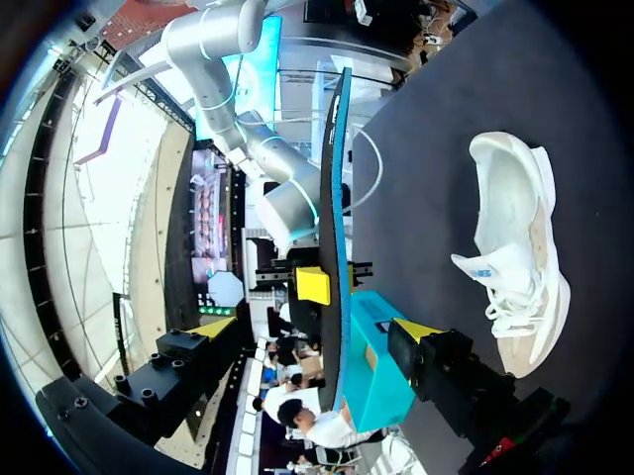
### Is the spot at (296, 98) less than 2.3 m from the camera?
No

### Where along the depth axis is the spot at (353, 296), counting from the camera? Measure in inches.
It's 26.1 in away.

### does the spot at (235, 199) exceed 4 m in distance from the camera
Yes

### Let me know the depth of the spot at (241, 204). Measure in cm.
Somewhere near 617.8 cm.

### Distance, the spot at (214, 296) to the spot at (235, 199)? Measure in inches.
Estimated: 122.5 in.

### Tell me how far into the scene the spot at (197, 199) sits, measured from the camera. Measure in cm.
Estimated at 580.3 cm.

